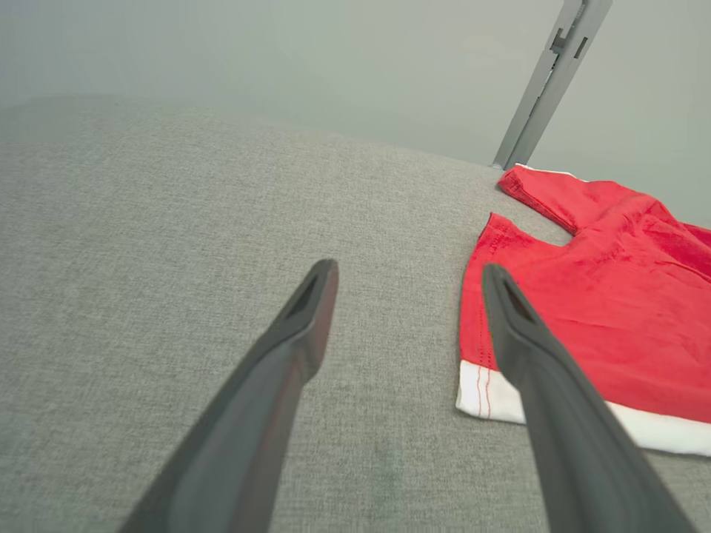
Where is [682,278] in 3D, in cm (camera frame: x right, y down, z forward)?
(26.7, 1.1, 26.2)

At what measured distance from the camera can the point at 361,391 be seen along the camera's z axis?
0.173 metres

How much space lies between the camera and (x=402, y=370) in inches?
7.20

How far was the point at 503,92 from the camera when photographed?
1.968 feet

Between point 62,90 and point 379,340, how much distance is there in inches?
29.51

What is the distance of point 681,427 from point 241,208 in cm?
29.3

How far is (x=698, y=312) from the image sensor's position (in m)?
0.239

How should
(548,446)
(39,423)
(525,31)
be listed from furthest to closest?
(525,31), (39,423), (548,446)

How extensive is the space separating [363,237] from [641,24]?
65.1cm

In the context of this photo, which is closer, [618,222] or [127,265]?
[127,265]

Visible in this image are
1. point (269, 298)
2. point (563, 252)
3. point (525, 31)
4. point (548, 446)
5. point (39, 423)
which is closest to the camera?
point (548, 446)

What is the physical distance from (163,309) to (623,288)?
0.987ft

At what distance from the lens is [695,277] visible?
0.263m

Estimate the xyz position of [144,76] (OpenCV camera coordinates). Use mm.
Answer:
(-348, -315, 614)

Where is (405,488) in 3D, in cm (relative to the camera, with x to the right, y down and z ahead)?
(2.1, 9.2, 14.8)

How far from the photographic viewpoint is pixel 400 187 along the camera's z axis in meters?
0.306

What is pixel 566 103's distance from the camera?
604 mm

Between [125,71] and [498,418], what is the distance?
74.1cm

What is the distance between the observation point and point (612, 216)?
11.68 inches

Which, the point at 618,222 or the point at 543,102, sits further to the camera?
the point at 543,102

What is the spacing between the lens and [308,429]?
0.521 ft

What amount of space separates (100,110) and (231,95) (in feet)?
1.133

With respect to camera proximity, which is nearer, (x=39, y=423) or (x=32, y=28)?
(x=39, y=423)
